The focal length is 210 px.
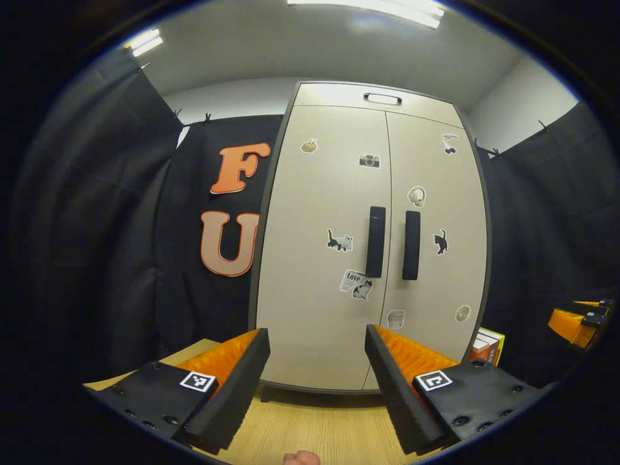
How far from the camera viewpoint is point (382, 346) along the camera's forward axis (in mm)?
106

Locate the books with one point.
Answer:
[485, 345]

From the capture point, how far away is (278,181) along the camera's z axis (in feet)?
1.456

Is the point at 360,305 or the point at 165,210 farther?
the point at 165,210

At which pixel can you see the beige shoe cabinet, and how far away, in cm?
(324, 258), 40.7 cm

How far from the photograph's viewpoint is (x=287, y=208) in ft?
1.415

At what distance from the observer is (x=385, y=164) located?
42.7 centimetres

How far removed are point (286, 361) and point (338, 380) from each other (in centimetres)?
13.7

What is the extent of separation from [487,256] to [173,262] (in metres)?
1.235

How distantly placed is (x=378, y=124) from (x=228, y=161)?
87.1 centimetres

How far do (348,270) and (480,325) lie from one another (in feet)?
1.276

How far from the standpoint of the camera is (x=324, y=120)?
0.461 meters

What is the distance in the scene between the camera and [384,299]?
38.4cm

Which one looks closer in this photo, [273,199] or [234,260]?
[273,199]

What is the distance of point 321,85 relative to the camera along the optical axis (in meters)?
0.477

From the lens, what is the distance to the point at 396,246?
0.399m

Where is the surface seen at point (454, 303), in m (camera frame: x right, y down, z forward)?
(0.331, 0.185, 0.362)

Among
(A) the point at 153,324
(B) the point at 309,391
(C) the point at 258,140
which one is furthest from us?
(C) the point at 258,140

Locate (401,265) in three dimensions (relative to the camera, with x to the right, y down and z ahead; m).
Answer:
(0.188, 0.078, 0.391)
